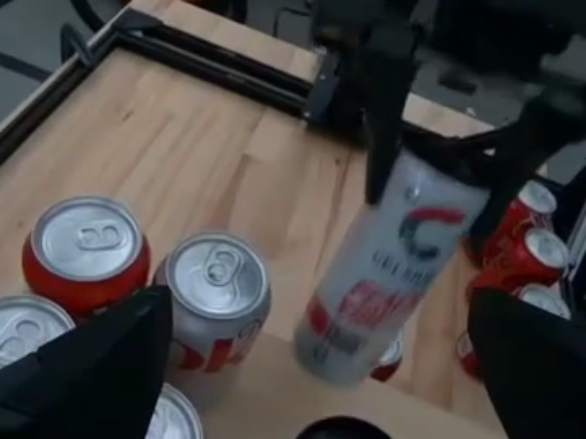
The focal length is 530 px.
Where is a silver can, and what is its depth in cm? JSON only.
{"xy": [379, 264], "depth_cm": 27.9}
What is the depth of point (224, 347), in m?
0.269
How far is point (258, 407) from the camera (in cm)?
36.2
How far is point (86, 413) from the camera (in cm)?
6.9
